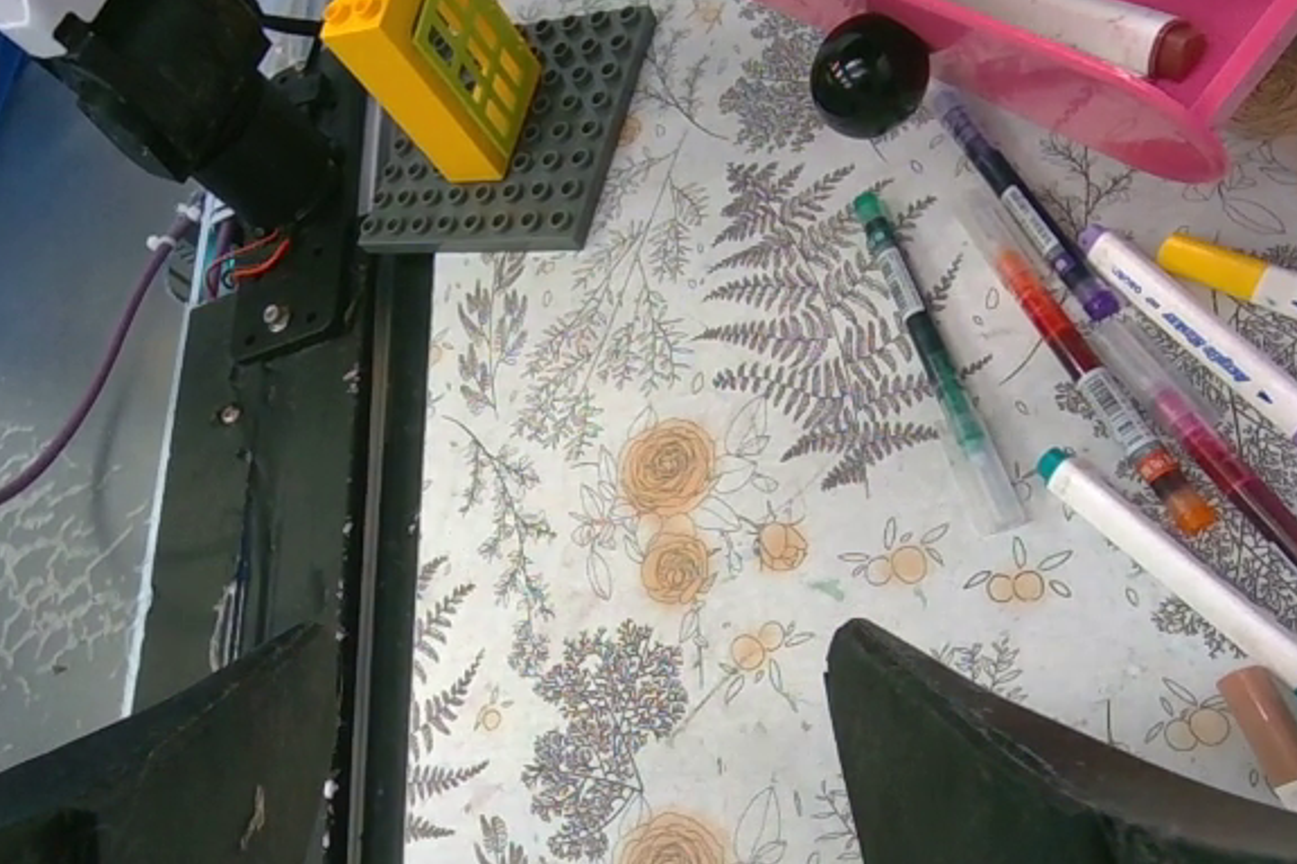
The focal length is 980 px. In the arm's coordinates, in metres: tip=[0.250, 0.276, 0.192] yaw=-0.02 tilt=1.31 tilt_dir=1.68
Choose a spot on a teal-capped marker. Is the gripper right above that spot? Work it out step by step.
Teal-capped marker: pixel (1271, 646)
Going straight down, the gripper lands at: (851, 797)
Gap right in the image: about 0.118 m
Gap up in the image: about 0.029 m
Image right, in the arm's axes = (cos(yaw), sin(yaw)) = (cos(-0.02), sin(-0.02)) = (1.000, -0.020)
Image up, in the arm's axes = (-sin(yaw), cos(yaw)) = (0.020, 1.000)
Move = gap right * image right + gap up * image up = 0.118 * (1.000, -0.020) + 0.029 * (0.020, 1.000) = (0.119, 0.027) m
Goal = tip + move = (0.250, 0.276) + (0.119, 0.027) = (0.369, 0.303) m
Length of the move = sqrt(0.119^2 + 0.027^2) = 0.122 m
Lined up (within 0.02 m)? 0.122 >= 0.02, so no
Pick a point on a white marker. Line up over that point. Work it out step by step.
White marker: pixel (1165, 303)
Going straight down, the gripper lands at: (851, 797)
Gap right in the image: about 0.116 m
Gap up in the image: about 0.140 m
Image right, in the arm's axes = (cos(yaw), sin(yaw)) = (cos(-0.02), sin(-0.02)) = (1.000, -0.020)
Image up, in the arm's axes = (-sin(yaw), cos(yaw)) = (0.020, 1.000)
Move = gap right * image right + gap up * image up = 0.116 * (1.000, -0.020) + 0.140 * (0.020, 1.000) = (0.119, 0.138) m
Goal = tip + move = (0.250, 0.276) + (0.119, 0.138) = (0.369, 0.414) m
Length of the move = sqrt(0.119^2 + 0.138^2) = 0.182 m
Lined up already (within 0.02 m)? 0.182 >= 0.02, so no
